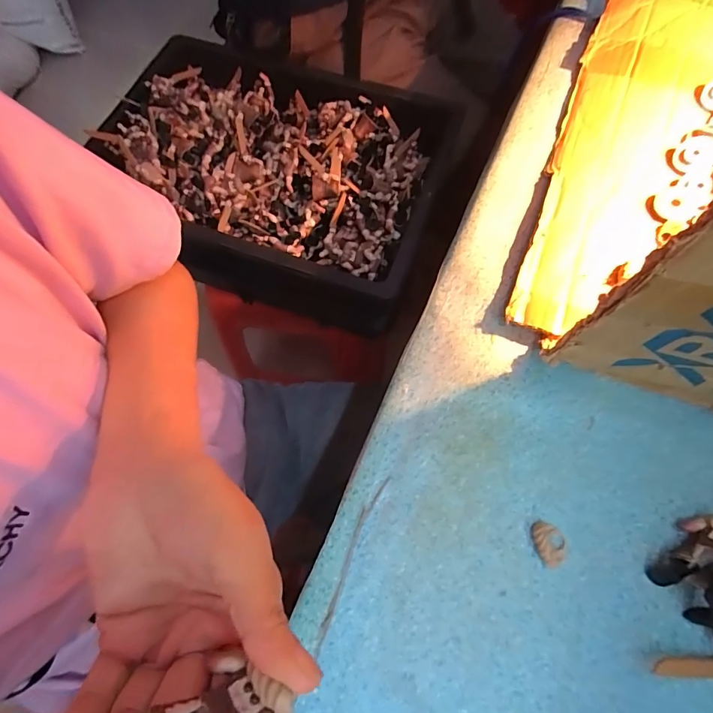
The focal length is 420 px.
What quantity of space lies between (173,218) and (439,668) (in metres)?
0.311

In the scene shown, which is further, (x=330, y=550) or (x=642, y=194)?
(x=642, y=194)

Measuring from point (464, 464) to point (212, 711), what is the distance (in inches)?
7.28

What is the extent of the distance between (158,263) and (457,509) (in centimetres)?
24.6

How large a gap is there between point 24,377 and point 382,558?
0.206m

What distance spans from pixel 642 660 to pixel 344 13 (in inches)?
28.64

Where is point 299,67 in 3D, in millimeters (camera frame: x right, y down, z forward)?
(-83, -416, 608)

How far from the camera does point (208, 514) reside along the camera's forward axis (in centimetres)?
15.5

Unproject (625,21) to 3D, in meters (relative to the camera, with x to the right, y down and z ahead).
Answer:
(0.241, -0.301, 0.379)

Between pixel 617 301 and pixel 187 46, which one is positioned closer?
pixel 617 301

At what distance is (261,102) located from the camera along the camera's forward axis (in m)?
0.609

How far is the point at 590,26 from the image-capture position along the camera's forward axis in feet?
1.263

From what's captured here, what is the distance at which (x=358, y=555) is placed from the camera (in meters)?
0.253

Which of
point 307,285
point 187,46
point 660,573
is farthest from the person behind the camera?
point 187,46

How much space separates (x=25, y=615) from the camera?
21.1 centimetres

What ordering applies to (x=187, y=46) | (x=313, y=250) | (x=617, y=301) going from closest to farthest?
1. (x=617, y=301)
2. (x=313, y=250)
3. (x=187, y=46)

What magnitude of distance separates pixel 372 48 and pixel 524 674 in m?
0.736

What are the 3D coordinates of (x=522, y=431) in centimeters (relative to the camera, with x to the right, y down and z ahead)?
(10.8, 4.9, 27.6)

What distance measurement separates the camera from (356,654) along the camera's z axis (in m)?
0.236

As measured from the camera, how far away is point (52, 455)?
19.9cm

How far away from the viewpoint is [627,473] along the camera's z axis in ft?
0.865

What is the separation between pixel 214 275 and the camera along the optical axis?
0.588 meters
